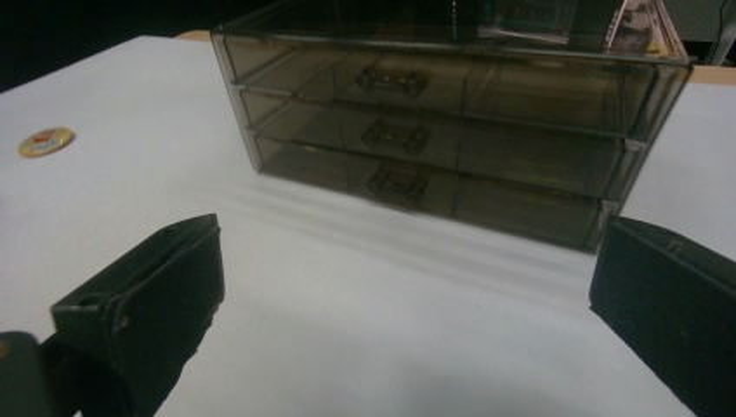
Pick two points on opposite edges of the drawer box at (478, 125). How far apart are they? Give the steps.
Real size ≈ 23.6 cm
Edges: (238, 125), (662, 125)
Size in pixels = 662 - 238 = 424 px
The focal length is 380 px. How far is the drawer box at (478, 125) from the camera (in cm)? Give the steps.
Depth = focal length * real size / size in pixels = 380 * 23.6 / 424 = 21.2 cm
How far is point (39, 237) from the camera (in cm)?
25.2
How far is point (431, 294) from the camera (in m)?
0.195
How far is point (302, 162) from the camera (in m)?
0.258
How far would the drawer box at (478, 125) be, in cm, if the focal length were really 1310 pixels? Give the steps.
Depth = focal length * real size / size in pixels = 1310 * 23.6 / 424 = 72.9 cm
